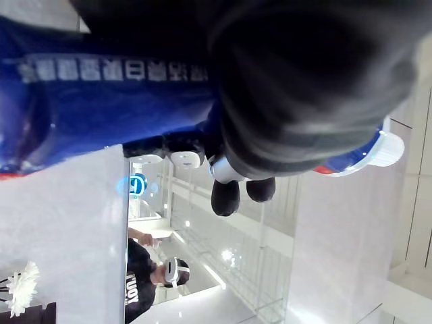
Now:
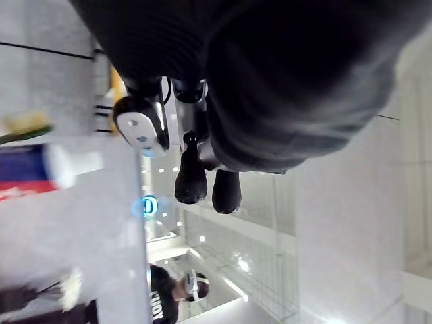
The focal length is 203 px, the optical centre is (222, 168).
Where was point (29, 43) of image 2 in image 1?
out of view
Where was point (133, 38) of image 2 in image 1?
on the gripper
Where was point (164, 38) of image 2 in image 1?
on the gripper
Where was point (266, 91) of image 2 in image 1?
on the gripper
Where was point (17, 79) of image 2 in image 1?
out of view
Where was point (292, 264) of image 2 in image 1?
[276, 260]
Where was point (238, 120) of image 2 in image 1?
on the gripper
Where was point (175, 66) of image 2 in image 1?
on the gripper
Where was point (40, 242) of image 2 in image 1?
out of view
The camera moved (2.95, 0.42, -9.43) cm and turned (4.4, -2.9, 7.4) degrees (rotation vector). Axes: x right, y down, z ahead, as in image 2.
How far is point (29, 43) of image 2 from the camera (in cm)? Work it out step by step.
Match in image 1: out of view, so can't triangulate
Depth by eye ≈ 41.3 cm
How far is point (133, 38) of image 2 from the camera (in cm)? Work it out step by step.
Match in image 1: it moves with the camera, so can't triangulate
Depth by eye ≈ 6.2 cm
